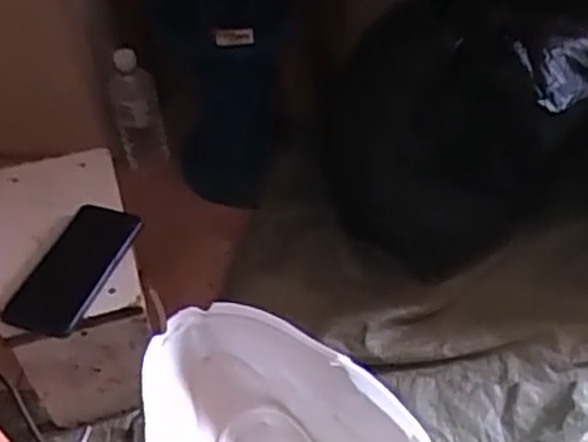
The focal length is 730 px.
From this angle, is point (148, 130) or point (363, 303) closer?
point (363, 303)

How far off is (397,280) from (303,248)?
0.144 meters

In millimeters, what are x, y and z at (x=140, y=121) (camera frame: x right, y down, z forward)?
(-232, -150, 1130)

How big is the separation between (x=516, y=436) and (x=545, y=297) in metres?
0.214

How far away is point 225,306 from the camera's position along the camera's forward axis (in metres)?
0.524

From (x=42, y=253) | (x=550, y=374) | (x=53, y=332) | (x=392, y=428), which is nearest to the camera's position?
(x=392, y=428)

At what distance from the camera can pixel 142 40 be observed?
1.111 m

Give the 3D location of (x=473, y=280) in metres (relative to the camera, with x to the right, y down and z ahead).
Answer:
(0.253, 0.083, 1.017)

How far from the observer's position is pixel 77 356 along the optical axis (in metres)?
0.812

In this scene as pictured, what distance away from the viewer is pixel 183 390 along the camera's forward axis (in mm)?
525

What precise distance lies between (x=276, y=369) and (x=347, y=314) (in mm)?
474

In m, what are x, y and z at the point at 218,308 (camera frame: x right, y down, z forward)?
(-0.054, 0.063, 0.526)

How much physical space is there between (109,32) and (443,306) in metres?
0.626

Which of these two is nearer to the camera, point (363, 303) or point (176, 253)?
point (363, 303)

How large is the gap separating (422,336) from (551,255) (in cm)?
23.9

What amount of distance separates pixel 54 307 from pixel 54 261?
6.8 centimetres

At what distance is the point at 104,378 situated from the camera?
85.5 cm

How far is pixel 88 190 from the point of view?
86.4 cm

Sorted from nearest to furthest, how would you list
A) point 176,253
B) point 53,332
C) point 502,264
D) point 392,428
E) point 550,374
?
point 392,428
point 53,332
point 550,374
point 502,264
point 176,253

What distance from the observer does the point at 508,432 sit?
863mm

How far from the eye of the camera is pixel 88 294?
76.9 cm

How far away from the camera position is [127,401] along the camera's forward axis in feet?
2.922

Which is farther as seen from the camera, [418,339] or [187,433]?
[418,339]
